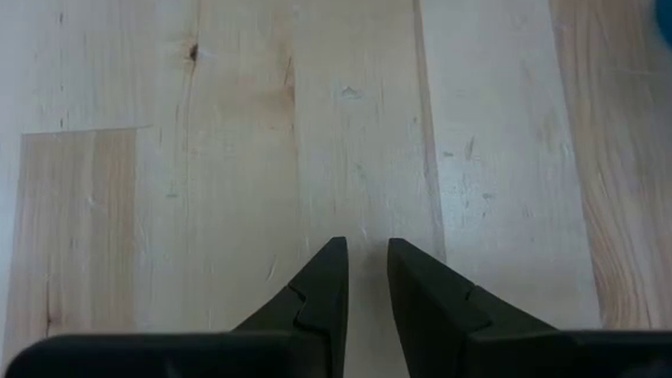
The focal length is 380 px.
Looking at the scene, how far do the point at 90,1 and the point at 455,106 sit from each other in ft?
0.428

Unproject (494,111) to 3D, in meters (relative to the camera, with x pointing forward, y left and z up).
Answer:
(0.123, -0.051, 0.025)

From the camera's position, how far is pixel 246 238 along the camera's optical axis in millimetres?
116

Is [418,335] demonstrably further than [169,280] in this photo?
No

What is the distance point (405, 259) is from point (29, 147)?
12.4cm

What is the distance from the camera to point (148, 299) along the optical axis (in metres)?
0.113

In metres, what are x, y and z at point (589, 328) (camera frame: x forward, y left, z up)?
(0.111, -0.074, -0.041)

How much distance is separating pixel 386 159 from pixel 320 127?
2.4cm

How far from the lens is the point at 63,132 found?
12.2cm

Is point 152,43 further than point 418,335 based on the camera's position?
Yes

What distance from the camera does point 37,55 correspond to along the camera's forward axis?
12.6 centimetres

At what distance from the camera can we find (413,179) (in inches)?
4.69

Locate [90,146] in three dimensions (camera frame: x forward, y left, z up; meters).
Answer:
(0.121, 0.080, 0.014)

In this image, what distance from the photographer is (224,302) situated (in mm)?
113

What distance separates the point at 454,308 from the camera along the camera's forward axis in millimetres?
66

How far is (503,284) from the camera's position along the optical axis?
0.114m

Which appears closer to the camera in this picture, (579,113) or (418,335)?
(418,335)

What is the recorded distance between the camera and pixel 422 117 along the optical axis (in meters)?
0.123

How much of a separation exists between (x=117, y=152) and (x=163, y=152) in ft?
0.050

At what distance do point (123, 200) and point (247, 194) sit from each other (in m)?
0.040
